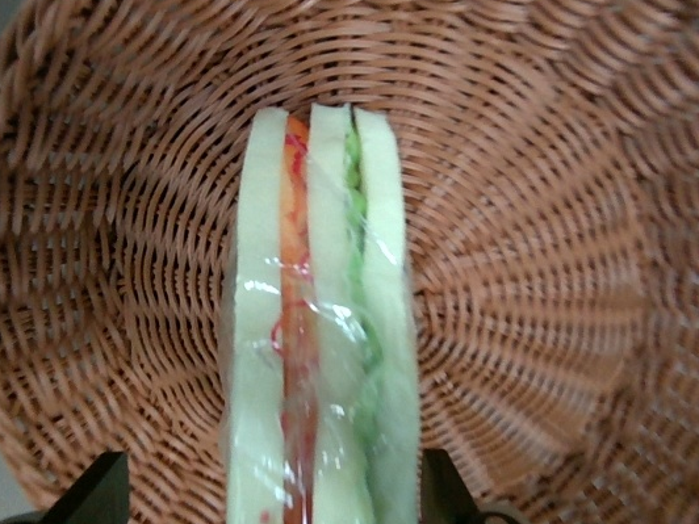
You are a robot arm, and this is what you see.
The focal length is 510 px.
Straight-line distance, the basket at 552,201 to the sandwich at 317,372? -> The basket at 552,201 and the sandwich at 317,372 are 12.1 centimeters apart.
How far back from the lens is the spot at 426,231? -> From where the picture was taken, the spot at 426,231 is about 20.7 centimeters away.
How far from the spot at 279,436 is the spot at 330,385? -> The distance of the spot at 330,385 from the spot at 279,436 is about 2.0 centimeters.
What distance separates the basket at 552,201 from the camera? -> The depth of the basket at 552,201 is 20.3 centimeters.
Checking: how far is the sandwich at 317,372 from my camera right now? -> The camera depth at the sandwich at 317,372 is 14.4 centimeters.
